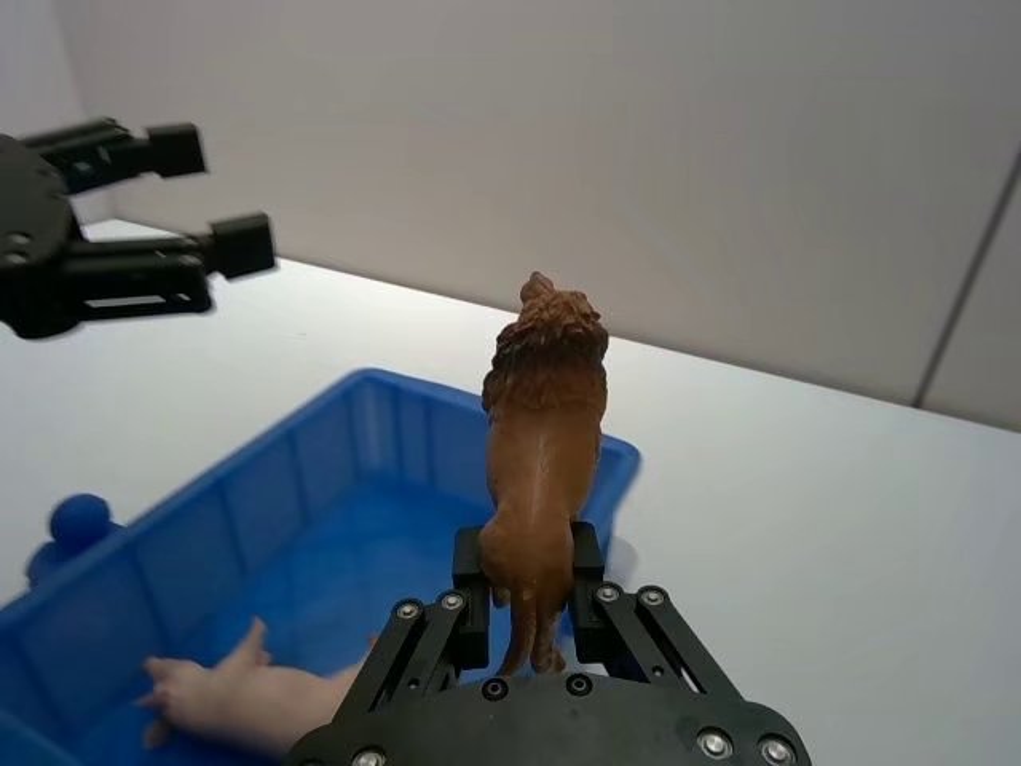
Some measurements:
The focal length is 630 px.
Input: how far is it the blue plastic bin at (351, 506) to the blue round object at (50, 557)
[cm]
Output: Approximately 15 cm.
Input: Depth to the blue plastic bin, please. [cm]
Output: Maybe 37 cm.
